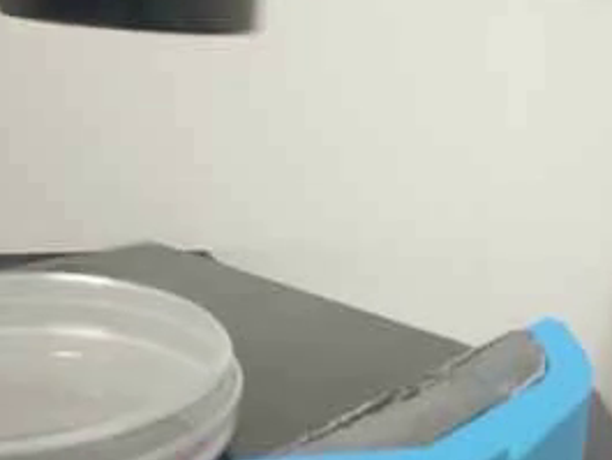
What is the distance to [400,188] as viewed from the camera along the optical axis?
44.8cm

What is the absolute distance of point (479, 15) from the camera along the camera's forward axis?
0.405 meters

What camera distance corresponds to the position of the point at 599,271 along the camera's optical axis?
0.371m

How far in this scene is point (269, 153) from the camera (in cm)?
51.2

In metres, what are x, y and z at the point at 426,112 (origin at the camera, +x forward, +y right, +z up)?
(0.434, 0.052, 0.051)

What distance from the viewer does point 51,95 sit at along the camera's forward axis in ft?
2.053

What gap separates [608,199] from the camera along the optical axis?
367mm

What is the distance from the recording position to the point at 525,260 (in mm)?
397

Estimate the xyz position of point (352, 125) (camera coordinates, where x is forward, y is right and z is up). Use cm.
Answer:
(46.7, 2.2, 4.8)

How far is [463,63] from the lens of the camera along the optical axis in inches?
16.34

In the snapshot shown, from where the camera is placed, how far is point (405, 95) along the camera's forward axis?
44.1 centimetres

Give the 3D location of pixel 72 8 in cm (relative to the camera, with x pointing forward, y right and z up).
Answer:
(16.8, -3.7, 3.6)
